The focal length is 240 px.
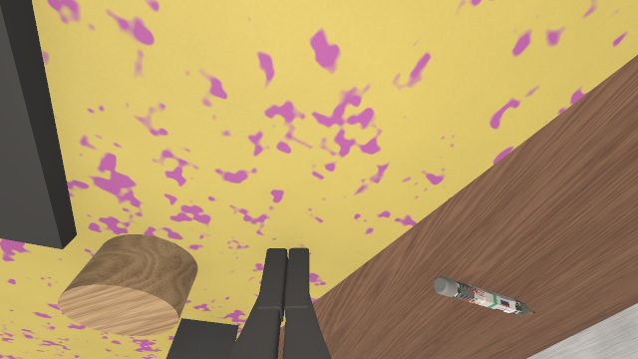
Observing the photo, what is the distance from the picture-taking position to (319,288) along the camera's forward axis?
0.131 metres

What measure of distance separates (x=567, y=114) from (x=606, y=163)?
0.036m

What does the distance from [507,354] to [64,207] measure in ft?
1.097

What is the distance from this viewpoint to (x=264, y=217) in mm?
97

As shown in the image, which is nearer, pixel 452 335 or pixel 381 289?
pixel 381 289

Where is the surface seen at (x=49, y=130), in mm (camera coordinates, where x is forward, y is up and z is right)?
(69, 14, -78)

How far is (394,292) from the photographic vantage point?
0.471ft

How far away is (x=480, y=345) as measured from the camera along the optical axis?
0.667ft

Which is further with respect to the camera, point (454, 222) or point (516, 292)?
point (516, 292)

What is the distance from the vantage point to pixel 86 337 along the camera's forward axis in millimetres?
149

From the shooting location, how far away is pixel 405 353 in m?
0.204

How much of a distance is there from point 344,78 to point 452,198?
0.070 m

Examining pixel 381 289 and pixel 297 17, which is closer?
pixel 297 17

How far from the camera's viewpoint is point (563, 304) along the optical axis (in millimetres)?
166

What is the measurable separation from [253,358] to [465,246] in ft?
0.352

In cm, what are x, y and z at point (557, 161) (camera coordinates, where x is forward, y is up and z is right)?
(9.2, 0.7, 9.2)

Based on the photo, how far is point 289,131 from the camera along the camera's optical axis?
0.076 meters

